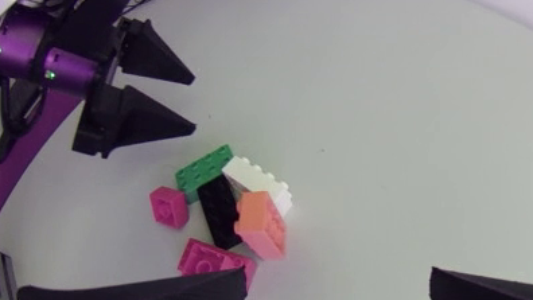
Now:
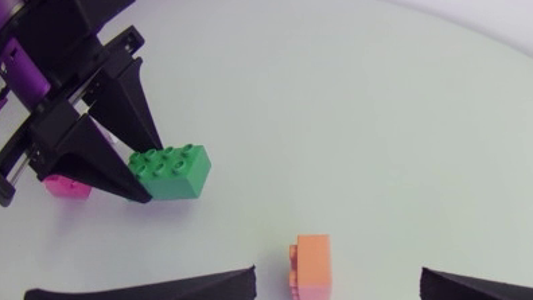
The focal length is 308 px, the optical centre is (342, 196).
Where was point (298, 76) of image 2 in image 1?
[510, 163]
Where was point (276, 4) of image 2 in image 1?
[454, 28]
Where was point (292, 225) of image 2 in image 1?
out of view
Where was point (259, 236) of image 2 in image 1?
out of view
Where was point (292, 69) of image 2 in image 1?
[502, 149]
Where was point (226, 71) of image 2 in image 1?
[425, 134]
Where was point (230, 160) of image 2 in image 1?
hidden
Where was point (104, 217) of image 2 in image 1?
out of view
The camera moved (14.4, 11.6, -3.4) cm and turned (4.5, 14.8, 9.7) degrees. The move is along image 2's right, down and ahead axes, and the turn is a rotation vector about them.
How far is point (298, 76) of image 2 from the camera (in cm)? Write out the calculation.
Same point in image 1: (510, 163)
Lens distortion: too large to triangulate
Estimated depth ~ 35.6 cm
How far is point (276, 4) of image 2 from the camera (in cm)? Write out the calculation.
Same point in image 1: (454, 28)
Lens distortion: too large to triangulate
Estimated depth ~ 48.5 cm
